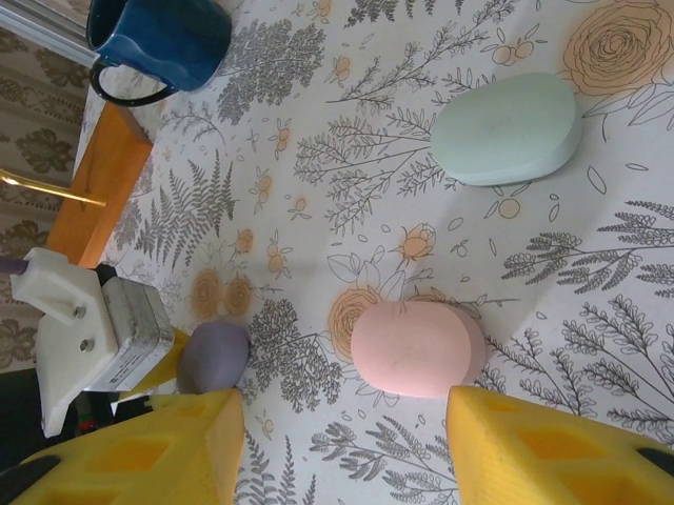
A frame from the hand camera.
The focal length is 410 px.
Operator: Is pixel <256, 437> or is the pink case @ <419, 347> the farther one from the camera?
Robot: pixel <256, 437>
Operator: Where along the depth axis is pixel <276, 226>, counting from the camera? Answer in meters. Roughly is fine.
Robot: 0.28 m
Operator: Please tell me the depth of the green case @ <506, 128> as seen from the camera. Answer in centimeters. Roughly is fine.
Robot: 16 cm
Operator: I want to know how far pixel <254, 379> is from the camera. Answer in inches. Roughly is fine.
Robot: 11 in
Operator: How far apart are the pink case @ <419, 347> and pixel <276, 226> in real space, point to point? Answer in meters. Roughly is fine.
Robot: 0.14 m
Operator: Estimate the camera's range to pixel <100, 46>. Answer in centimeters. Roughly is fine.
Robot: 31 cm
